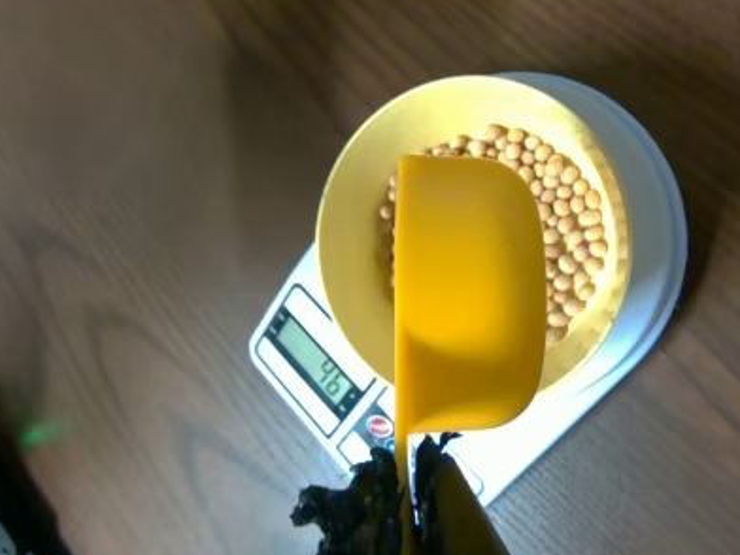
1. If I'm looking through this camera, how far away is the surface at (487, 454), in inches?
Close to 11.0 inches.
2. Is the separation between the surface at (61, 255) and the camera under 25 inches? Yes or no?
Yes
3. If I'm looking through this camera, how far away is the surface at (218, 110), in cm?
Around 37.7 centimetres.
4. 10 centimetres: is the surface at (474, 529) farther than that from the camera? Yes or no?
No
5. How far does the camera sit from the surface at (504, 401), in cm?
About 9.3 centimetres from the camera.
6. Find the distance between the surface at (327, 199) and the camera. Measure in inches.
The depth is 9.6 inches.
